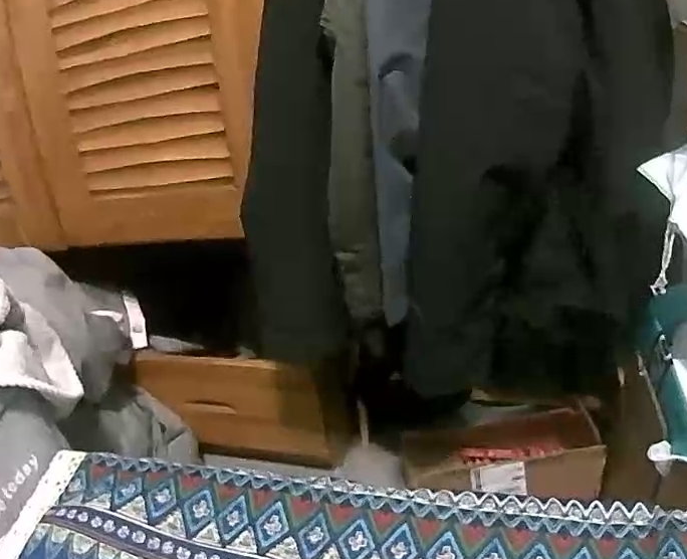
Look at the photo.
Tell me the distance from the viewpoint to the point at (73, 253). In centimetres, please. about 98.1 cm
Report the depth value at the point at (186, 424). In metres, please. about 1.011 m
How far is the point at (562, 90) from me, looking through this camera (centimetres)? about 55.2 cm
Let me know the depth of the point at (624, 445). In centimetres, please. about 71.2 cm
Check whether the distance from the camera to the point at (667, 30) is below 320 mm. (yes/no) no
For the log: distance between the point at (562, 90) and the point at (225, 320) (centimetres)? about 66.6 cm
